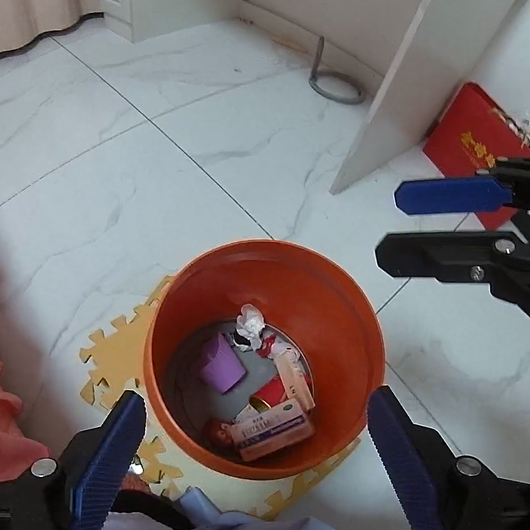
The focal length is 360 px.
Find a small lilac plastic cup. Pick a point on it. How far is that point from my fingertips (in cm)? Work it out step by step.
Where the fingertips would meet: at (253, 402), depth ≈ 13.1 cm
Small lilac plastic cup: at (220, 363), depth ≈ 54.1 cm
Ahead = object depth − fingertip depth = 54.1 − 13.1 = 41.0 cm
Right of the fingertips ≈ -5.1 cm
Down from the fingertips ≈ 4.7 cm
Total distance = √(ahead² + right² + down²) = √(41.0² + (-5.1)² + 4.7²) = 41.6 cm
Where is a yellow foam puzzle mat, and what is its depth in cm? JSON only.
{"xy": [108, 357], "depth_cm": 56.5}
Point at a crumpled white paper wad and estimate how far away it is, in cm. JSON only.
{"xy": [252, 325], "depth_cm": 53.0}
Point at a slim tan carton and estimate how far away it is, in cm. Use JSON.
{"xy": [295, 383], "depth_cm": 50.3}
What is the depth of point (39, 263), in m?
0.669
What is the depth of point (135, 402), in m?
0.106
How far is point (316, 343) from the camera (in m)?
0.495
